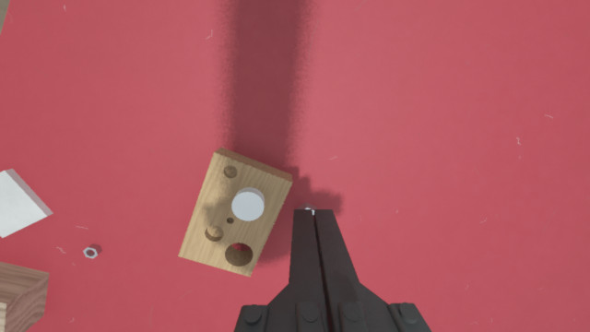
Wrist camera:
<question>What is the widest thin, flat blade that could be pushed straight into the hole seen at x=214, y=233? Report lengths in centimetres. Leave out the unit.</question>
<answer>1.9</answer>
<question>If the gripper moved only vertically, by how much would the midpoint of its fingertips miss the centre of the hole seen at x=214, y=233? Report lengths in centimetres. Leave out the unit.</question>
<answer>10.9</answer>
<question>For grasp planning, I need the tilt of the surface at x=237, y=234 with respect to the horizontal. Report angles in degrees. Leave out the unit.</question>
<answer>0</answer>
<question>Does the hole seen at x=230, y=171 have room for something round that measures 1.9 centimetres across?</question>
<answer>nope</answer>
